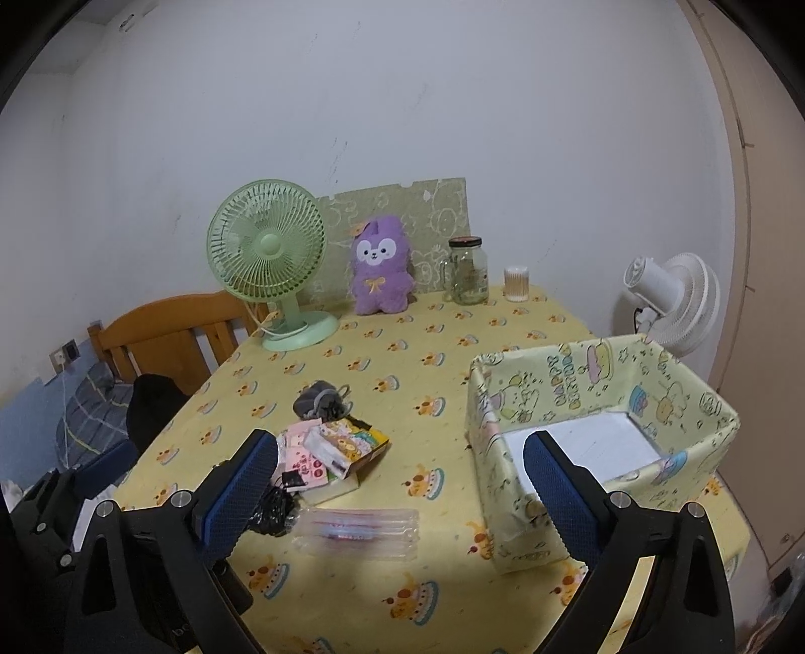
Measured across, the purple plush toy comes to 118 mm.
As far as I can tell, the yellow patterned box near x=538, y=387 is 266 mm from the camera.
The scene depth at the purple plush toy is 646 mm.
